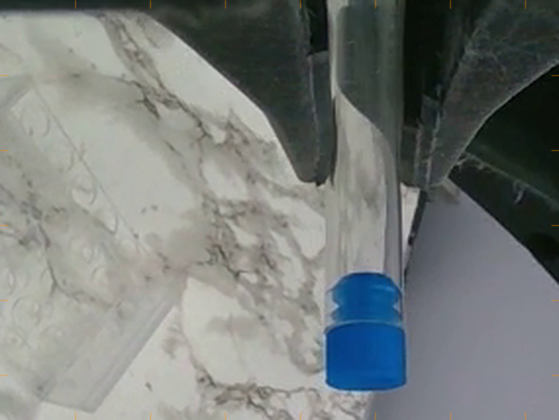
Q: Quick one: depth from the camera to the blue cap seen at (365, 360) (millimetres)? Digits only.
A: 125
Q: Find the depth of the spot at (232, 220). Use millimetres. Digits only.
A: 510
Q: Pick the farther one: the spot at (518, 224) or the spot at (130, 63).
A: spot at (130, 63)
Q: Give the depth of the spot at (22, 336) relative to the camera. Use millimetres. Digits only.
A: 398
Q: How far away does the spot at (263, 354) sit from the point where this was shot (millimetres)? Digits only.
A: 533
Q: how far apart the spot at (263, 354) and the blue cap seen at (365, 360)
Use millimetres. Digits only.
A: 415
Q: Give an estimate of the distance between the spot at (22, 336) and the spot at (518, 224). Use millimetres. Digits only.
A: 276
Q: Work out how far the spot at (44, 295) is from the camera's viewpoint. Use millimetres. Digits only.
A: 408
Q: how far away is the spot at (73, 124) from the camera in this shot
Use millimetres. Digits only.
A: 421
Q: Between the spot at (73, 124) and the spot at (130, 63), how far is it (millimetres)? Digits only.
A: 49
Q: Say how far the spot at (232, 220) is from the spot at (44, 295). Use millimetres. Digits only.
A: 136
